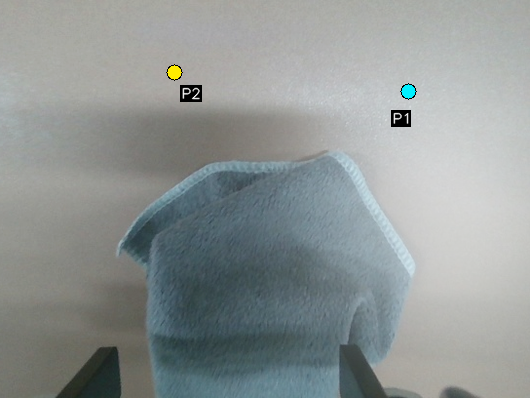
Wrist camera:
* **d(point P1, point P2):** 11.2 cm
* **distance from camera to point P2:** 18.3 cm
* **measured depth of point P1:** 17.9 cm
